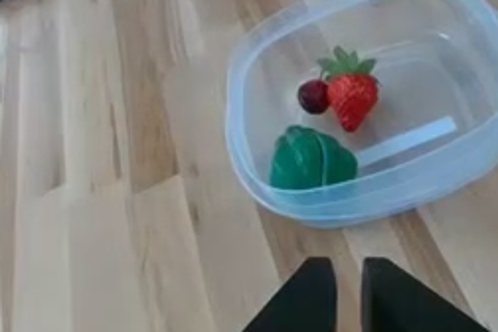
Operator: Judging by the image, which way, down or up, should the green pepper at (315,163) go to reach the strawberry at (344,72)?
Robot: up
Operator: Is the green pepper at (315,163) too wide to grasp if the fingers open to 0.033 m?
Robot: yes
